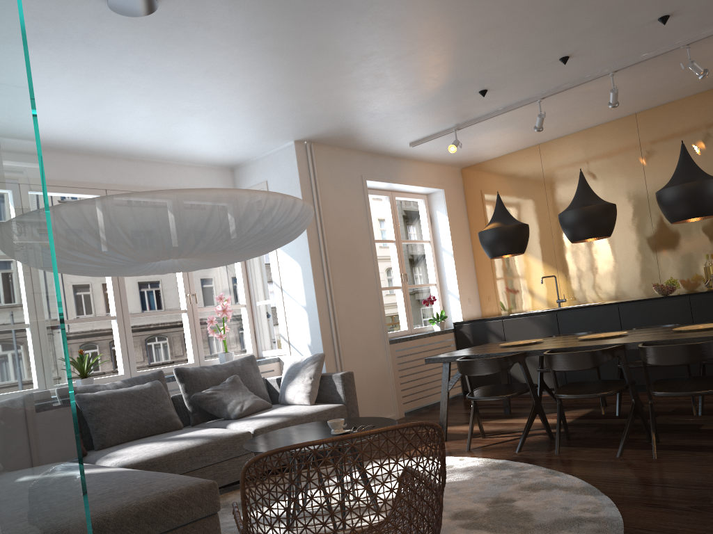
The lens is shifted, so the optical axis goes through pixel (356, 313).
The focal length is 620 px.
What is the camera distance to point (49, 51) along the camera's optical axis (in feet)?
11.3

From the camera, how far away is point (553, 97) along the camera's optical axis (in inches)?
216

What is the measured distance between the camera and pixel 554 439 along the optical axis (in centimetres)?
448

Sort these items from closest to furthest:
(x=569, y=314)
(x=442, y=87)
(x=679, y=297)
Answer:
(x=442, y=87)
(x=679, y=297)
(x=569, y=314)

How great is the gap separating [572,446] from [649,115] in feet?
12.8

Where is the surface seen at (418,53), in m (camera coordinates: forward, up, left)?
(4.16, 1.76, -0.42)

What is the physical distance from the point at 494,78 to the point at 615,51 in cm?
89

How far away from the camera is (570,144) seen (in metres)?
6.84

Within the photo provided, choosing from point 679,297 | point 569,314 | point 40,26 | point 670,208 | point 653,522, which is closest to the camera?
point 653,522

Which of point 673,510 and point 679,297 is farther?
point 679,297

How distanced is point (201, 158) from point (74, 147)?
1.15 m

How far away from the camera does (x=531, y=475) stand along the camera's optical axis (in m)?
3.62

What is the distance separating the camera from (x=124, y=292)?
531 centimetres

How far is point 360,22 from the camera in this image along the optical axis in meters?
3.62

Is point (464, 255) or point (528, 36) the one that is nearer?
point (528, 36)

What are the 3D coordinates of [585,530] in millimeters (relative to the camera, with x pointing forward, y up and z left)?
(2673, -946, -993)

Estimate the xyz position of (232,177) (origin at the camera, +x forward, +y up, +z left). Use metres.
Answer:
(6.32, 1.39, 1.27)

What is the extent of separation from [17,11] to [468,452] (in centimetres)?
392

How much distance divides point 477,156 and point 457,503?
5003 millimetres

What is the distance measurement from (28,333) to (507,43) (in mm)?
3879

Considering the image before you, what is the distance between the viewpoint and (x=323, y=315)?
5711mm

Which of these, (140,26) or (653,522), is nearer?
(653,522)

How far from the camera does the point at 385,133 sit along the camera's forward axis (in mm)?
5870
